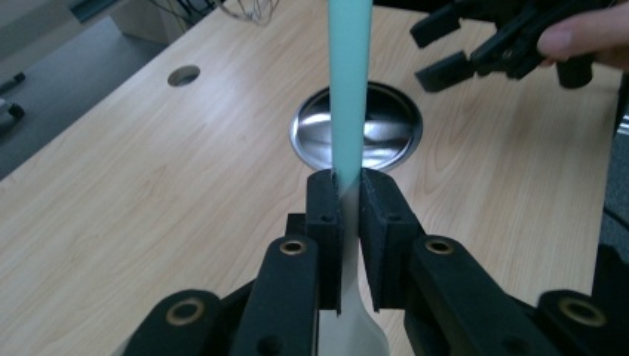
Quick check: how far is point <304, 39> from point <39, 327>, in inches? 17.8 inches
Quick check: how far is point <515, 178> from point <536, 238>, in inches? 2.3 inches
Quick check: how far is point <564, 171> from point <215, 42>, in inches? 19.2 inches
